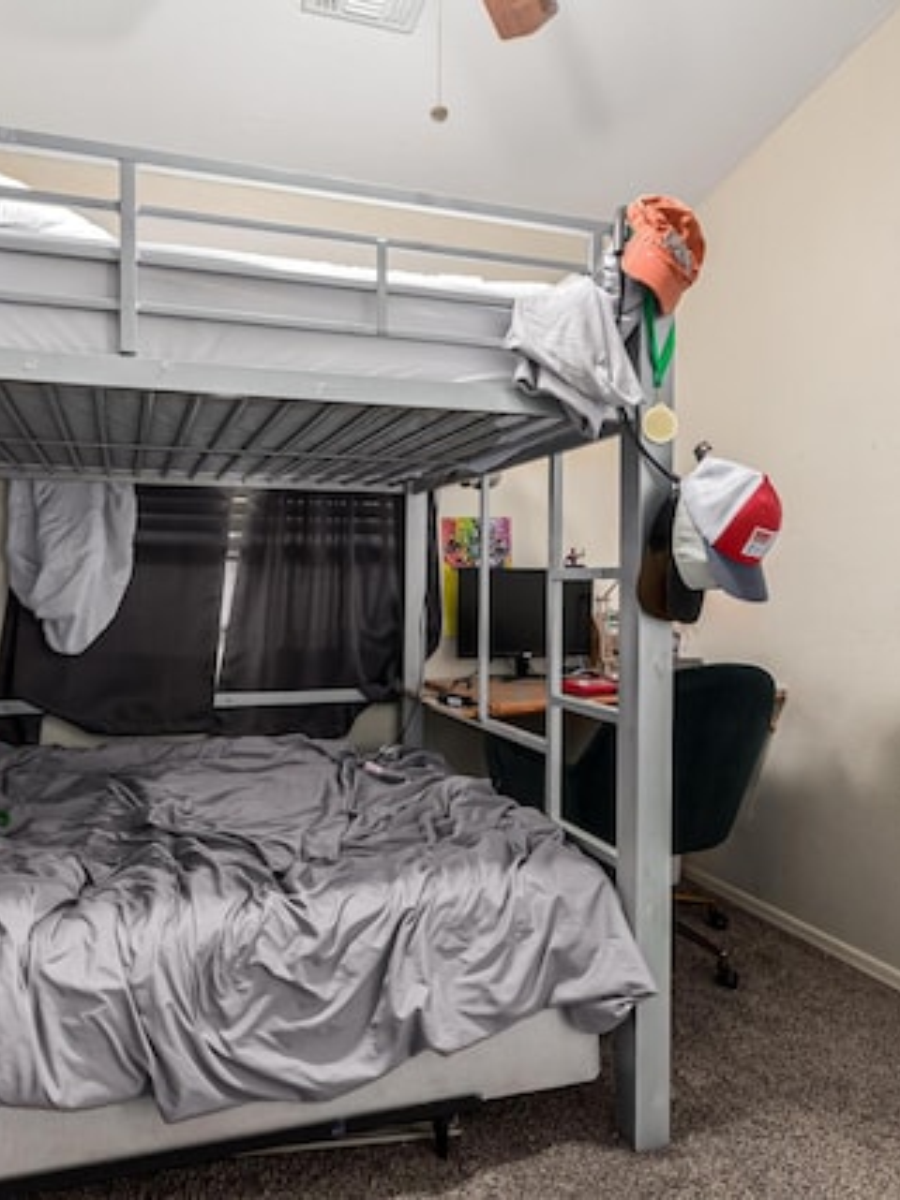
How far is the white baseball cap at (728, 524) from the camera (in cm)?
151.0
